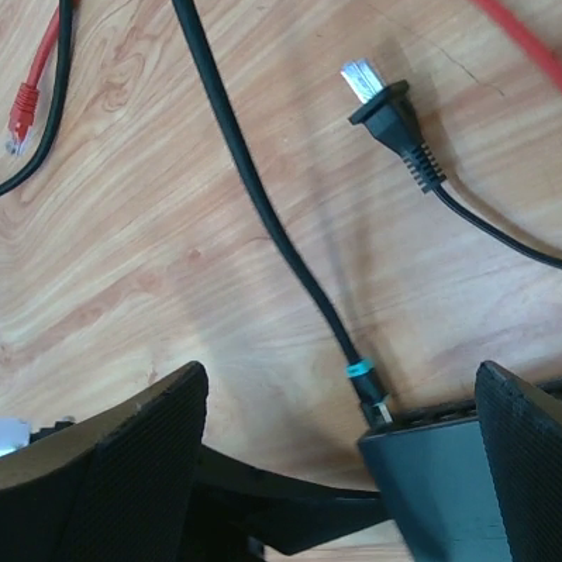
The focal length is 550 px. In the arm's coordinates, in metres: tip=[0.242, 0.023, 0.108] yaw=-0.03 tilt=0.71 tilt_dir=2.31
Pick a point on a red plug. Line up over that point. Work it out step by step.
Red plug: pixel (21, 117)
Spot straight below the gripper: (464, 270)
Offset right in the picture: about -0.281 m
Offset up in the picture: about 0.054 m
Picture right, in the arm's axes = (cos(yaw), sin(yaw)) = (cos(-0.03), sin(-0.03)) = (1.000, -0.030)
Picture up, in the arm's axes = (-sin(yaw), cos(yaw)) = (0.030, 1.000)
Move = offset right * picture right + offset up * picture up = -0.281 * (1.000, -0.030) + 0.054 * (0.030, 1.000) = (-0.279, 0.062) m
New position = tip + move = (0.242, 0.023) + (-0.279, 0.062) = (-0.037, 0.085) m
Length of the move = sqrt((-0.279)^2 + 0.062^2) = 0.286 m
Lined up already (within 0.02 m)? 0.286 >= 0.02, so no
